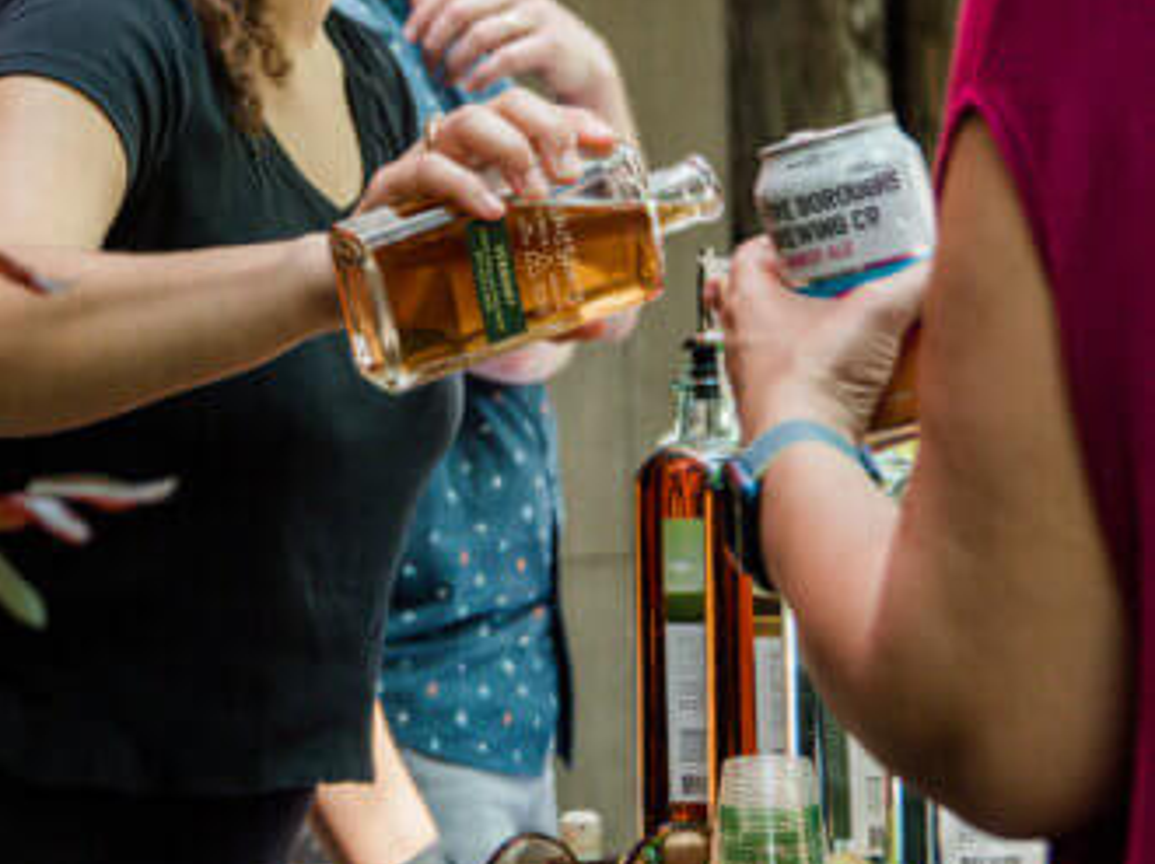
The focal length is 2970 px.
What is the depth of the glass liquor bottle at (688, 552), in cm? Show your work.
Edges: (695, 333), (695, 828)
Real size ≈ 33.6 cm
Size in pixels = 828 - 333 = 495 px
Depth = focal length × real size / size in pixels = 2970 × 33.6 / 495 = 201.6 cm
